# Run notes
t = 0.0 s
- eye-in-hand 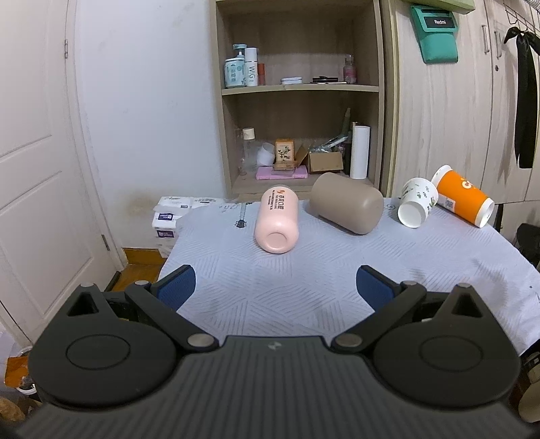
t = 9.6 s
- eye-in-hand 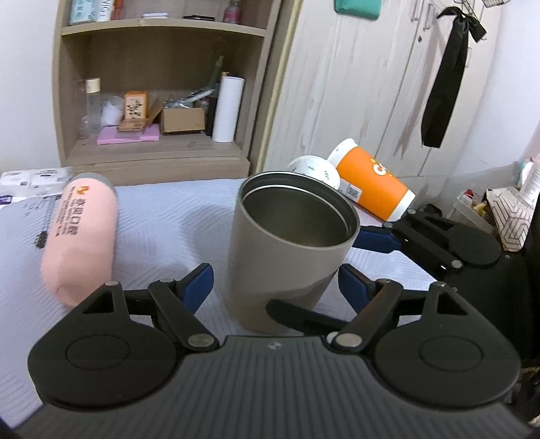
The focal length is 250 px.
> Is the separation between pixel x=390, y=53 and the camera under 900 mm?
yes
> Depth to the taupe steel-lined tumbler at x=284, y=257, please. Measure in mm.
about 120 mm
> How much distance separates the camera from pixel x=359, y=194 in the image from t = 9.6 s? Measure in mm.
about 349 mm
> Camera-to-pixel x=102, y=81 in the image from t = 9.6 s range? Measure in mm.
about 568 mm
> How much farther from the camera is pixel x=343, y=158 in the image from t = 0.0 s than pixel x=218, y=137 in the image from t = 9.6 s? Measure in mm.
212 mm
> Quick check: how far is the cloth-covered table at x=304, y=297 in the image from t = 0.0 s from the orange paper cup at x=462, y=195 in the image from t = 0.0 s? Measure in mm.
about 362 mm
